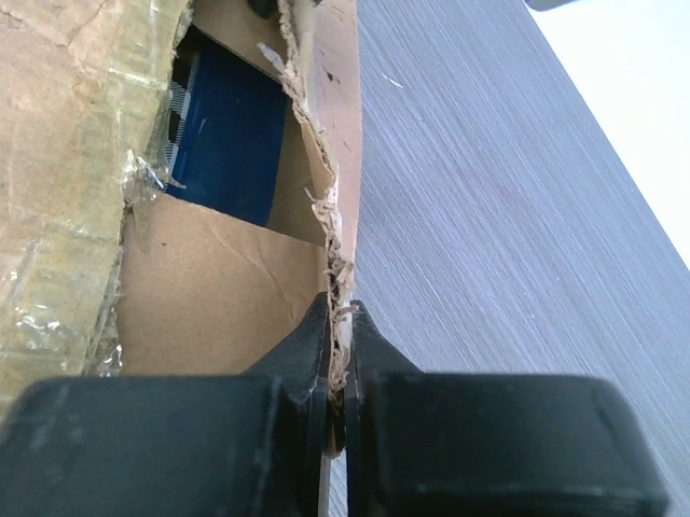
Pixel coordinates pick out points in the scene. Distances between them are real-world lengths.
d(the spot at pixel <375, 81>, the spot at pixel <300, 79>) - 25.7 centimetres
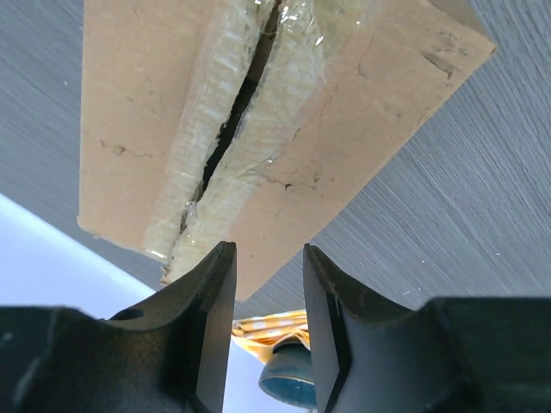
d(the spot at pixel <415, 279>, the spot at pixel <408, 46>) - 32.9 centimetres
